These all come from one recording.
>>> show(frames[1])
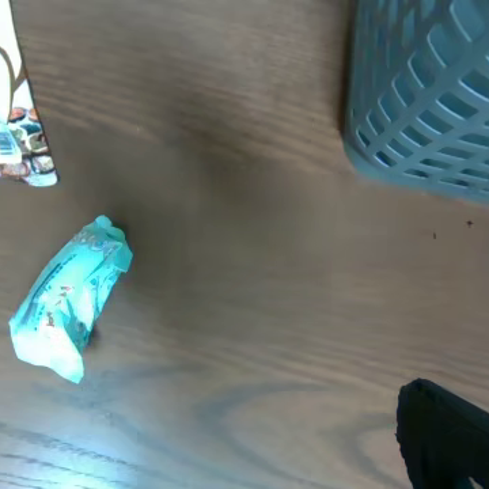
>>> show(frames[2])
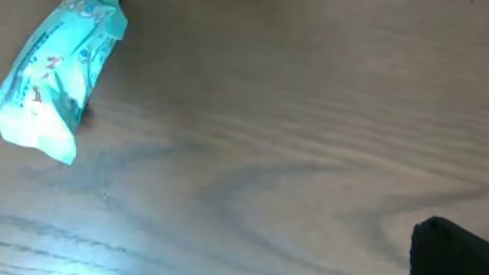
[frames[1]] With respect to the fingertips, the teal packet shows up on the left side of the frame.
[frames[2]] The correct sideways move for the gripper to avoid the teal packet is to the right.
